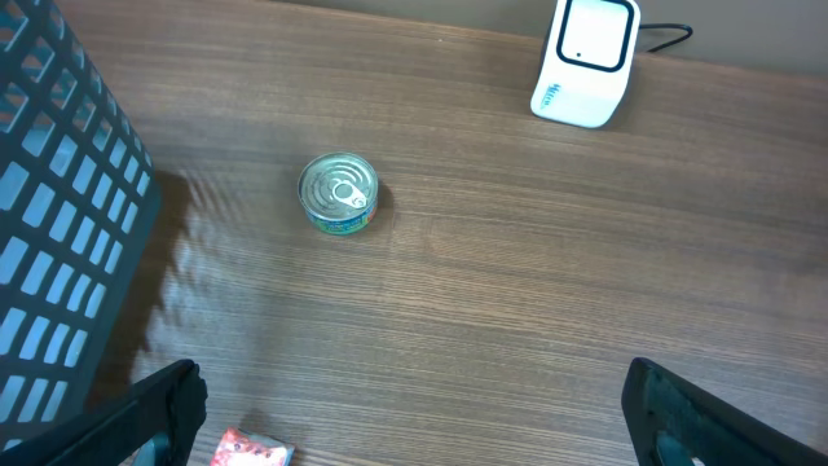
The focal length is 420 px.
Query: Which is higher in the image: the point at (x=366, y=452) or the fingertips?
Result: the fingertips
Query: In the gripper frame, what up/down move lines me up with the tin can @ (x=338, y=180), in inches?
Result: 2.3 inches down
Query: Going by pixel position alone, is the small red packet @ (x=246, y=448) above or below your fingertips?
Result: below
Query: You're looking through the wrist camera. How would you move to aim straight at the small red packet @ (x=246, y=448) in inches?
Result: 4.8 inches left, then 7.9 inches down
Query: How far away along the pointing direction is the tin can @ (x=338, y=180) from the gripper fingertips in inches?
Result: ~12.2 inches
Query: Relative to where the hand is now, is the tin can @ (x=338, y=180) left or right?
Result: left
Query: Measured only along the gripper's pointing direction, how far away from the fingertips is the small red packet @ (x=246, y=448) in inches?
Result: ~5.2 inches
